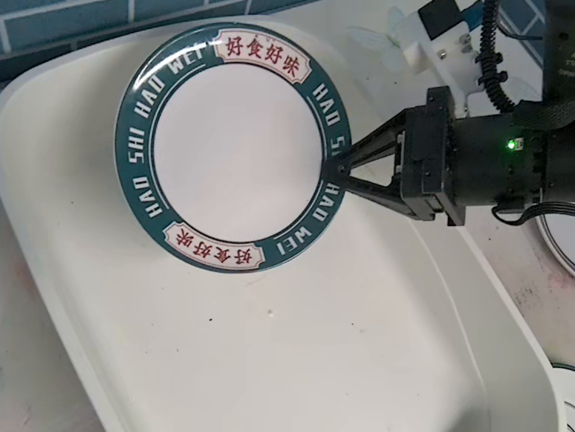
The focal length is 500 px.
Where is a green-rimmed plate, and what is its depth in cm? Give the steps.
Location: (229, 126)
Endpoints: (212, 270), (249, 25)
Span in the image = sqrt((249 - 212)^2 + (270 - 25)^2) = 248 px
True span ≈ 17.2 cm
Distance = focal length * true span / span in the image = 500 * 17.2 / 248 = 34.7 cm
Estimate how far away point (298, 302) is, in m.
0.466
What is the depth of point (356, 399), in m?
0.448
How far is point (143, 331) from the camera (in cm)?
41.5
